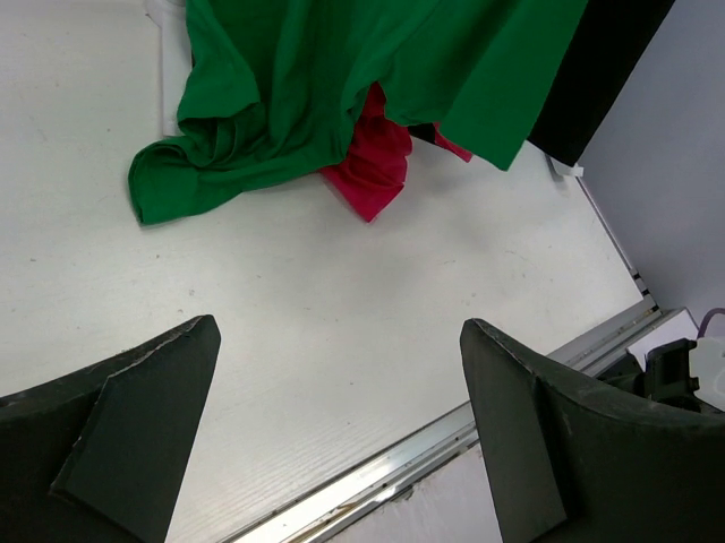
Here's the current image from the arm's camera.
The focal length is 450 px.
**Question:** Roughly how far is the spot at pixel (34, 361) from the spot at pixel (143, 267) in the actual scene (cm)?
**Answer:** 11.0 centimeters.

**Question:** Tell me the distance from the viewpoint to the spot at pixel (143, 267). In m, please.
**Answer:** 0.397 meters.

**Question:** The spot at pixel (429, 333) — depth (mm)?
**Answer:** 504 millimeters.

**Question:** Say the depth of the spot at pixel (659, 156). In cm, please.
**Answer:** 69.0 centimeters.

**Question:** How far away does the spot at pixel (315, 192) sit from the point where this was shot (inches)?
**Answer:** 19.9 inches.

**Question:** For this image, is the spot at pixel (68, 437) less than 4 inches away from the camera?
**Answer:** Yes.

